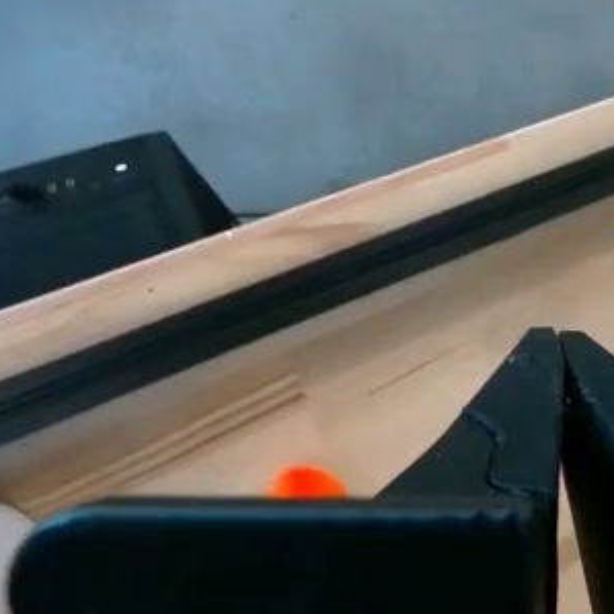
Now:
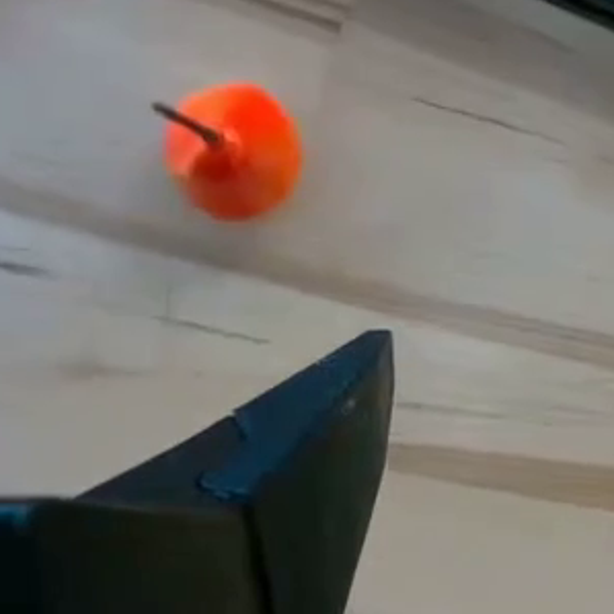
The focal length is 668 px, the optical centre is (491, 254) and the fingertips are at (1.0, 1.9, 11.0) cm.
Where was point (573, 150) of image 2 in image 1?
[469, 344]
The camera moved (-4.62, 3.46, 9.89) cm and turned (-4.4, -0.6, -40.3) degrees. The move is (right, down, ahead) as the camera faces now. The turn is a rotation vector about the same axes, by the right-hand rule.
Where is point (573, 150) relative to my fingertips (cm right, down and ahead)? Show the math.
Same point in image 1: (469, 344)
Lens distortion: small
Corrected for the turn = (469, 344) rotated by (4.4, 0.6, 40.3) degrees = (440, 263)
Parallax in x = 440 - 573 = -133 px
Pixels from centre = 440 - 491 = -51 px
Depth = (focal length * move right - pixels from centre * move ahead) / parallax = (668 * (-4.62) - (-51) * 9.89) / (-133) = (-3086.16 - (-504.39)) / (-133) = -2581.77 / (-133) = 19.4 cm
Right of the camera = (x - centre x) * depth / focal length = (573 - 491) * 19.4 / 668 = 2.4 cm
Down from the camera = (y - centre y) * depth / focal length = (150 - 254) * 19.4 / 668 = -3.0 cm
From the fingertips = (right, down, depth) - fingertips = (2.4, -3.0, 19.4) - (1.0, 1.9, 11.0) = (1.4, -4.9, 8.4) cm
Between the fingers? no
